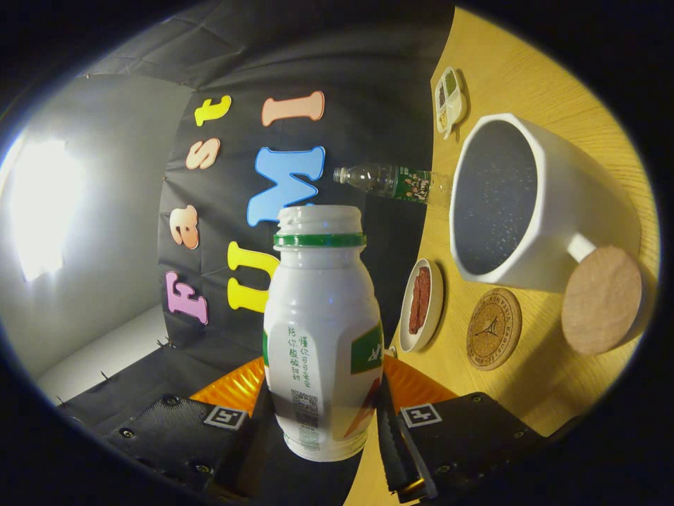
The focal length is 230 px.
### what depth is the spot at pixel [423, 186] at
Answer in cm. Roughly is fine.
Roughly 30 cm

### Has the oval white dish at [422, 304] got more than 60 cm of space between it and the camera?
No

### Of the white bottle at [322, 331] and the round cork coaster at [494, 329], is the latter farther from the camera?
Yes

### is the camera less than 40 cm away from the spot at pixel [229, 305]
No

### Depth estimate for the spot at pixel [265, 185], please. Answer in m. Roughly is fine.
Roughly 0.82 m

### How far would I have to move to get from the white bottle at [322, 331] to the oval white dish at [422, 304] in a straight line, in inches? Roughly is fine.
Roughly 12 in

